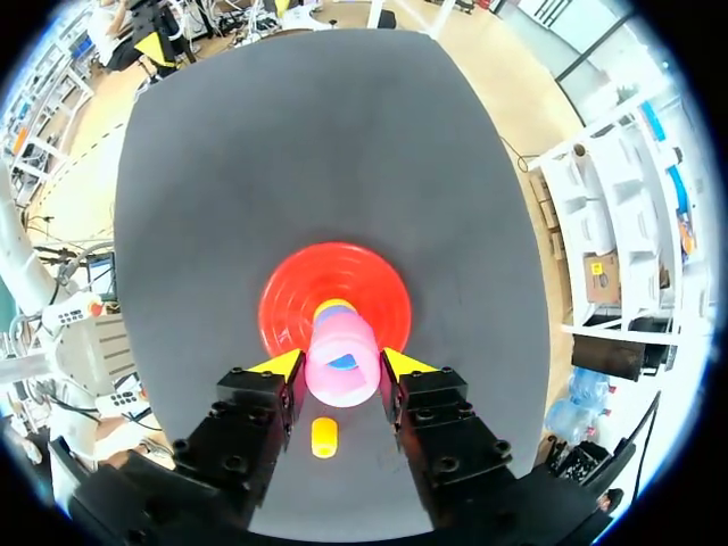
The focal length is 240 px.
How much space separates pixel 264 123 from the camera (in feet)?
0.92

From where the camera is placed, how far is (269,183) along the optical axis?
0.28m

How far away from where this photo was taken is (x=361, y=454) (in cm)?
25.9

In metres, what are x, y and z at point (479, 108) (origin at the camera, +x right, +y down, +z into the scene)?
(0.227, -0.278, 0.312)

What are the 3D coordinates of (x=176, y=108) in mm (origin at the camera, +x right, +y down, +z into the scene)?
(-305, -277, 269)

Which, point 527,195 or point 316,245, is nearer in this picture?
point 316,245

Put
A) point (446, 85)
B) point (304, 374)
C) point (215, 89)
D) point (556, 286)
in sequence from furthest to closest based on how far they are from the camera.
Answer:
point (556, 286), point (446, 85), point (215, 89), point (304, 374)

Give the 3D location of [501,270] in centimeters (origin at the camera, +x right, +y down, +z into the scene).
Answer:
(21.3, 0.6, 29.3)

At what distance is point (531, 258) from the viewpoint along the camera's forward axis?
0.30m

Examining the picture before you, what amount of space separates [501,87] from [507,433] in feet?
6.99

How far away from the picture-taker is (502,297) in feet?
0.95

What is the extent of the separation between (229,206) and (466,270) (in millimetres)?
315

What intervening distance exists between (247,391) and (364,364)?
4.7 cm

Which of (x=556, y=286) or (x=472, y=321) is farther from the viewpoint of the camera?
(x=556, y=286)

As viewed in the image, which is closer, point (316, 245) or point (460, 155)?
point (316, 245)

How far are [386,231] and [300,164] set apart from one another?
5.38 inches

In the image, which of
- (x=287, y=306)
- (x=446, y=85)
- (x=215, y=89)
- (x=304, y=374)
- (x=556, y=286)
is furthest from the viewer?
(x=556, y=286)

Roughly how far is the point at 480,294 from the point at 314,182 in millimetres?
259

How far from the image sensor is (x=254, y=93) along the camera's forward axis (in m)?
0.28

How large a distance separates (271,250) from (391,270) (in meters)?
0.14

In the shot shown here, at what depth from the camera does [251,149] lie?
0.28 m

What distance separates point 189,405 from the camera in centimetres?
24.3

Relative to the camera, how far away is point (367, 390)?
0.300ft
